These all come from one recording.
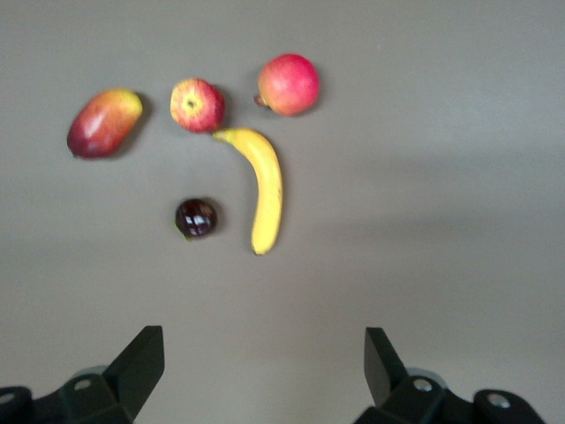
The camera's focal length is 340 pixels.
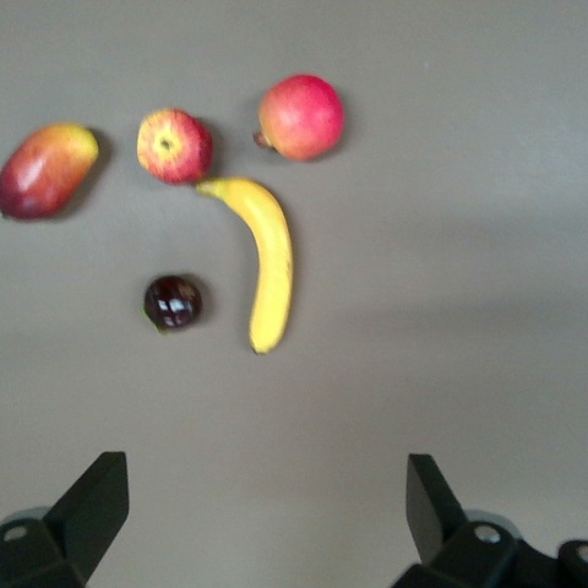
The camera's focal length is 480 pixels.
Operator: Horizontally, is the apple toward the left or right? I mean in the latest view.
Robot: left
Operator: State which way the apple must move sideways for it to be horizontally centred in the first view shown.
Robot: right
